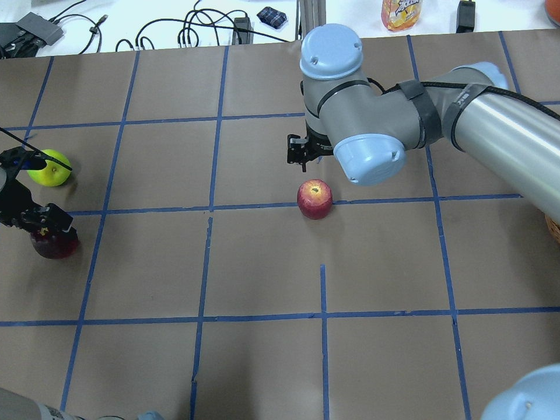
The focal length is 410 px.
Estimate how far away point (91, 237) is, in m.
0.876
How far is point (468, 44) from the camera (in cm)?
104.5
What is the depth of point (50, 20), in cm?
127.7
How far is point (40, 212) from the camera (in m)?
0.745
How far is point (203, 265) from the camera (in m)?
0.839
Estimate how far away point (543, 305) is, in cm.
77.2
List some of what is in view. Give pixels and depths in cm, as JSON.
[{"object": "dark blue small pouch", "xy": [273, 18], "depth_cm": 120.9}, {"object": "black power adapter", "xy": [465, 17], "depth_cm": 115.3}, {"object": "yellow juice bottle", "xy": [396, 16], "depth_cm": 114.9}]
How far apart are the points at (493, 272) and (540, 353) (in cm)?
16.2
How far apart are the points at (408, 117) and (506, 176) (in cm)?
13.1
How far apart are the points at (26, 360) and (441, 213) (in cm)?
86.8
